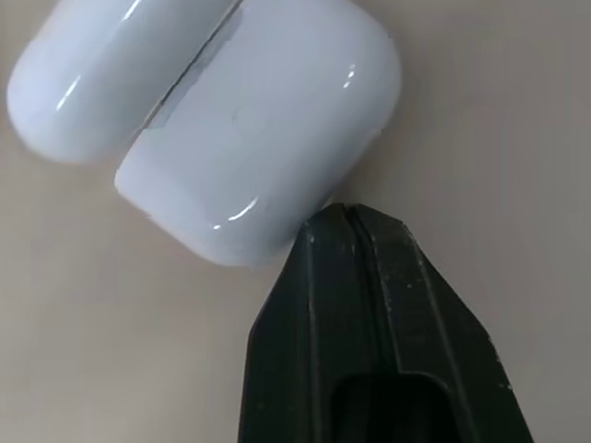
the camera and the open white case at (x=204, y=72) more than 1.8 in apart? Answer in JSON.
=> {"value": true}
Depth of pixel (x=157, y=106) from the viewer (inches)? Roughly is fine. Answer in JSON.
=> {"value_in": 3}
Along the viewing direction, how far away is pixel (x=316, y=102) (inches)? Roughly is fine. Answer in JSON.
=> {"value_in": 3}
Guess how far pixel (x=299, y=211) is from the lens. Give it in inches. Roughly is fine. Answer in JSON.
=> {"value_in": 3}
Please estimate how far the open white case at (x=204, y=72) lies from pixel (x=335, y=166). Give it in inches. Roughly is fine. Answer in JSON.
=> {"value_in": 1}
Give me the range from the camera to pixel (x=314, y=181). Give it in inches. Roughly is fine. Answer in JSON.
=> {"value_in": 3}
